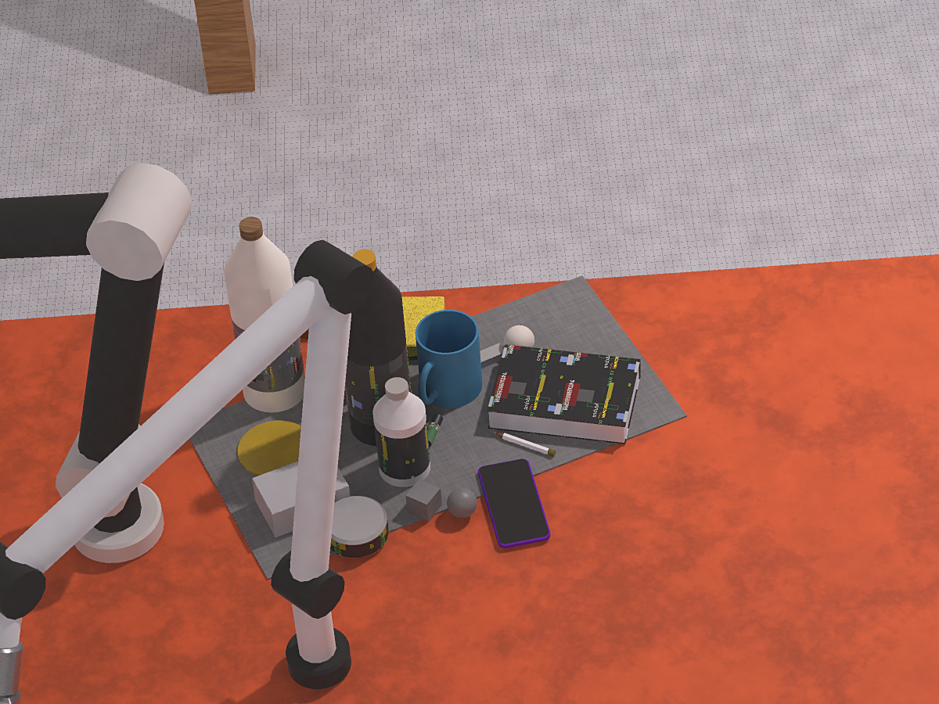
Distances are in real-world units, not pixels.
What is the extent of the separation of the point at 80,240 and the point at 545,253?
6.653ft

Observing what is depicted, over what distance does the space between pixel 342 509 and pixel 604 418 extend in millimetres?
379

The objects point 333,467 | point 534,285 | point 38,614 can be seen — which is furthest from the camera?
point 534,285

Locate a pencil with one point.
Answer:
(527, 443)

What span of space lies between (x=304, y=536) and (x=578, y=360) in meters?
0.64

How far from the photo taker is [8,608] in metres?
2.90

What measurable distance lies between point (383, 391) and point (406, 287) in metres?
1.46

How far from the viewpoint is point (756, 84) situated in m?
5.39

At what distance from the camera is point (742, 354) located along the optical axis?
12.289ft

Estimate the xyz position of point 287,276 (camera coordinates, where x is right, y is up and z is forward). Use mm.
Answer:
(-241, 100, 3566)

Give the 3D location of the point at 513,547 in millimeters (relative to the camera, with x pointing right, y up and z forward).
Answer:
(58, -255, 3520)

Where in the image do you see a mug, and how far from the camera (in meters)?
(448, 359), 3.631 meters

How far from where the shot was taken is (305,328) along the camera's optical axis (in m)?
3.00

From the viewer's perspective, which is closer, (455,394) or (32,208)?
(32,208)

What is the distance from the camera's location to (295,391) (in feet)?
12.14

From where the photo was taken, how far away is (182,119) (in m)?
5.41

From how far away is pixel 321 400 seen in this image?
3093 mm

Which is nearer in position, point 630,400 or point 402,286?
point 630,400

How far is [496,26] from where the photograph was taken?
556.9 cm
